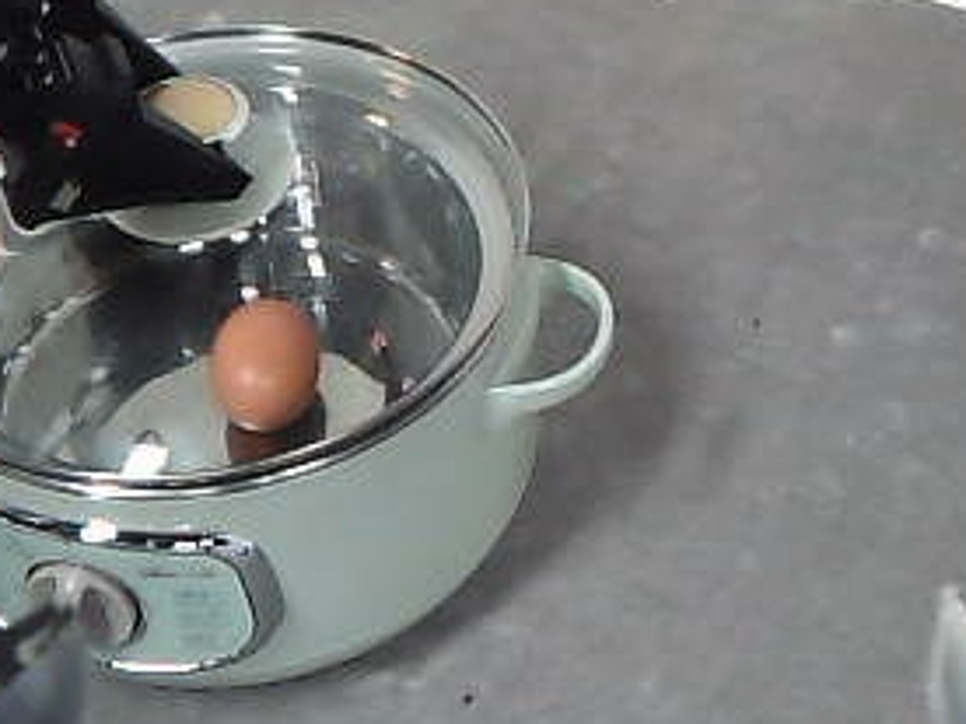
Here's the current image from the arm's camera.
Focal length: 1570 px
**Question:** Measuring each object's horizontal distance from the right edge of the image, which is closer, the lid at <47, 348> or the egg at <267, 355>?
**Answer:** the egg

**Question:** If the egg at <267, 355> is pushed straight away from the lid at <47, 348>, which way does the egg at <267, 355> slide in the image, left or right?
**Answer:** right

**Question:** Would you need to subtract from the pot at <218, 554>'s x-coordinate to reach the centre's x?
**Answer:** no

